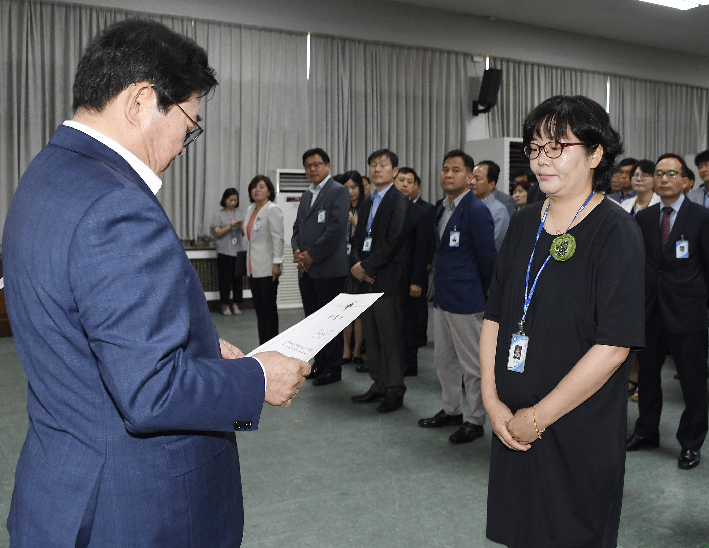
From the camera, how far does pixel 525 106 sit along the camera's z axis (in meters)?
9.49

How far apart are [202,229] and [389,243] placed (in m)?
4.32

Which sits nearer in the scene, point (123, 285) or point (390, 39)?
point (123, 285)

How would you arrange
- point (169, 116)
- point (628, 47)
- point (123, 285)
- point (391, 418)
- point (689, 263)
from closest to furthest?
point (123, 285) → point (169, 116) → point (689, 263) → point (391, 418) → point (628, 47)

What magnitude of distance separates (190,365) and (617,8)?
9.02 meters

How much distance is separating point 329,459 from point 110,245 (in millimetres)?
2454

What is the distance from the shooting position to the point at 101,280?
0.82 metres

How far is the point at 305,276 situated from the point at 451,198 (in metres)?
1.51

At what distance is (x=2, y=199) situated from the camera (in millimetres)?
6500

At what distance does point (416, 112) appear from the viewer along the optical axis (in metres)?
8.69

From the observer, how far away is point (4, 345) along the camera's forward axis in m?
5.70

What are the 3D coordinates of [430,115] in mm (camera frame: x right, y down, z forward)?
(1117, -2332, 8797)

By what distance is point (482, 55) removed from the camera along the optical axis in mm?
9023

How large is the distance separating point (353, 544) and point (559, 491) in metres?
1.11

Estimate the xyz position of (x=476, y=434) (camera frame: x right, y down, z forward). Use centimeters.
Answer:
(68, 89, 332)

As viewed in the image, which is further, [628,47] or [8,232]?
[628,47]

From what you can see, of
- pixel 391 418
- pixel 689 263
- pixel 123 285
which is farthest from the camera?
pixel 391 418

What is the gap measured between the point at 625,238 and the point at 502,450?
60cm

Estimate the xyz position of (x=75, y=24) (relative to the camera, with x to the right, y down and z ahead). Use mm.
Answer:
(-3120, -2795, 6680)

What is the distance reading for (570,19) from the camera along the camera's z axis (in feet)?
28.7

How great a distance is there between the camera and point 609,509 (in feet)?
4.56

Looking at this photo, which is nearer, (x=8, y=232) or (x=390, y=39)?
(x=8, y=232)

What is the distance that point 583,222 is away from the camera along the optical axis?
143 cm
